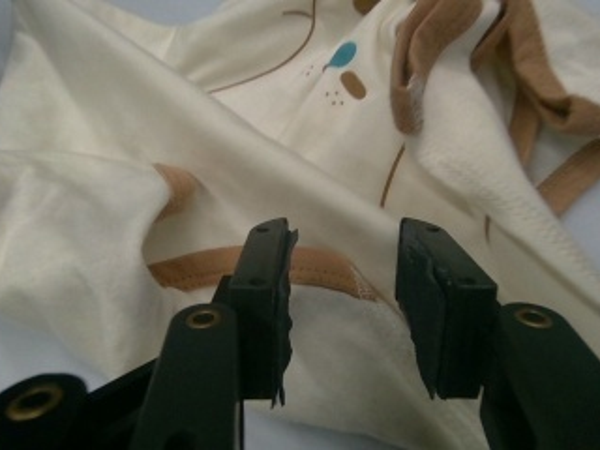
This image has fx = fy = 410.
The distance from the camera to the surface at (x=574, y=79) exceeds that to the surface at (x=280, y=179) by 3cm.
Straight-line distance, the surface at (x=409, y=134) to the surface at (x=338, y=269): 4cm.
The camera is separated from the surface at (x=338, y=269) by 11cm.
